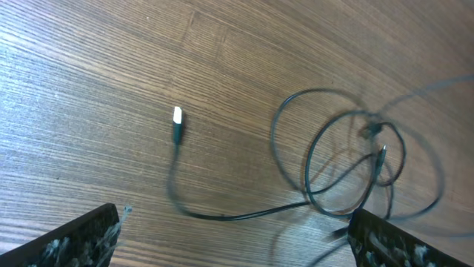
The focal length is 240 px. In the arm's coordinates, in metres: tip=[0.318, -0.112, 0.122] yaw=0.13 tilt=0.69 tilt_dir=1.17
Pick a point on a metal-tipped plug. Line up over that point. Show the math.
Metal-tipped plug: pixel (178, 122)
Where the gripper would land: (177, 187)
Offset right in the picture ≈ -0.001 m
Offset up in the picture ≈ 0.061 m
Picture right, in the arm's axes = (cos(yaw), sin(yaw)) = (cos(0.13), sin(0.13)) = (0.992, 0.130)
Picture up, in the arm's axes = (-sin(yaw), cos(yaw)) = (-0.130, 0.992)
Move = offset right × picture right + offset up × picture up = -0.001 × (0.992, 0.130) + 0.061 × (-0.130, 0.992) = (-0.009, 0.060) m
Target = tip + move = (0.318, -0.112) + (-0.009, 0.060) = (0.309, -0.052) m
Distance to move = √((-0.009)² + 0.060²) = 0.061 m
Already lined up (within 0.02 m)? 0.061 ≥ 0.02, so no
